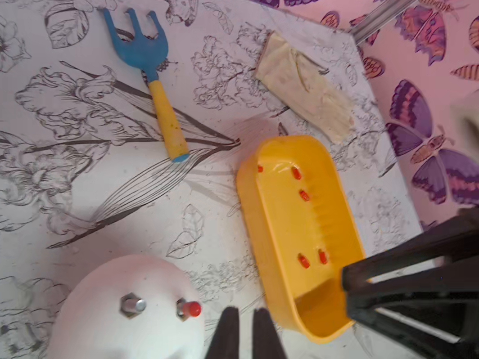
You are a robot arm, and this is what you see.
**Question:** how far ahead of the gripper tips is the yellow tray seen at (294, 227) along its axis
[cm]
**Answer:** 30.9cm.

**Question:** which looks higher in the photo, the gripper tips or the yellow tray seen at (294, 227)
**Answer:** The yellow tray seen at (294, 227).

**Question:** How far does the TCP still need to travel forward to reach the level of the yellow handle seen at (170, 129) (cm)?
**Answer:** 28.9cm.

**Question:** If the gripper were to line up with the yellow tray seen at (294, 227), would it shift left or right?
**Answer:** Right.

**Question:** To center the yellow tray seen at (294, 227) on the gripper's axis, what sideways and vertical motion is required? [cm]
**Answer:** 7.2cm right / 22.0cm down.

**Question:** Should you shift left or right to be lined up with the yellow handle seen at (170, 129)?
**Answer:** Left.

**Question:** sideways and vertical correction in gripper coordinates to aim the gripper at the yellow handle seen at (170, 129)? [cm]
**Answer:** 9.6cm left / 5.8cm down.

